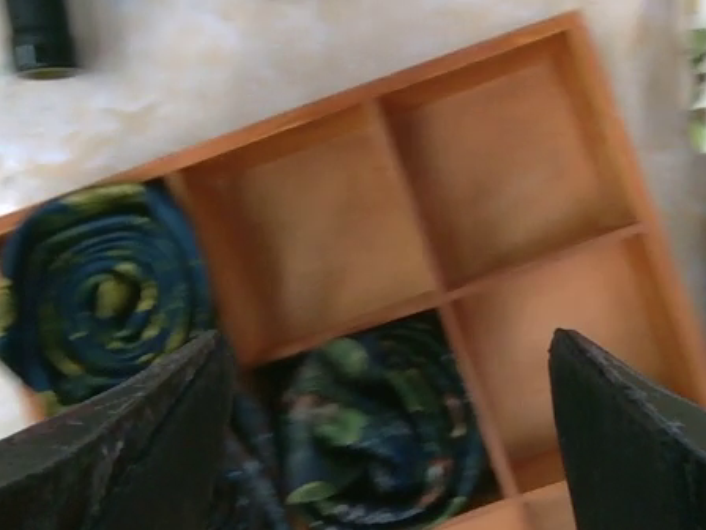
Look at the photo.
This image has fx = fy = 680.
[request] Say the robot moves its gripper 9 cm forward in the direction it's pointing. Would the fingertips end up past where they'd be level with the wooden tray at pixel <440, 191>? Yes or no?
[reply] no
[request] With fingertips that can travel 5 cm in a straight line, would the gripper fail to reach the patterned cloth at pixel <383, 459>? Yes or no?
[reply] yes
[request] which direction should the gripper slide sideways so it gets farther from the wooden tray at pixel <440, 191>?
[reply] left
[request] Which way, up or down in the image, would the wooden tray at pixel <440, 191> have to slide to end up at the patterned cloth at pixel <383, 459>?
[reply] down
